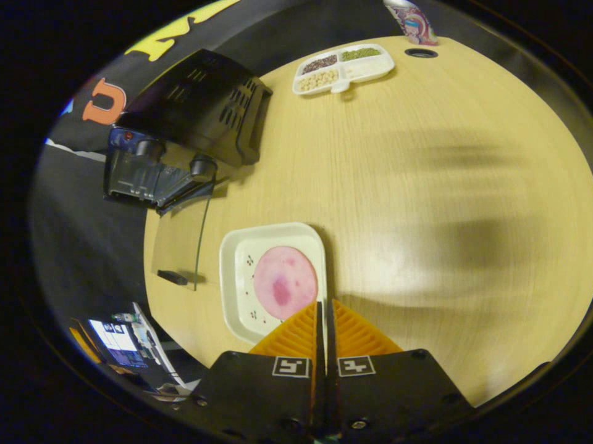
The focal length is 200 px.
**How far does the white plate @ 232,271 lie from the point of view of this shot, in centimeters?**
24.2 centimeters

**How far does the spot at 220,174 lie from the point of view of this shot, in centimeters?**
25.0 centimeters

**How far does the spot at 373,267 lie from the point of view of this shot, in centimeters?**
15.1 centimeters

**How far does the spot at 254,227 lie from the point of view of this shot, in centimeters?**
21.9 centimeters

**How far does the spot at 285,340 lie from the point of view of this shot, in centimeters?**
9.0 centimeters

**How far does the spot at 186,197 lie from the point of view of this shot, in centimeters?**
31.0 centimeters

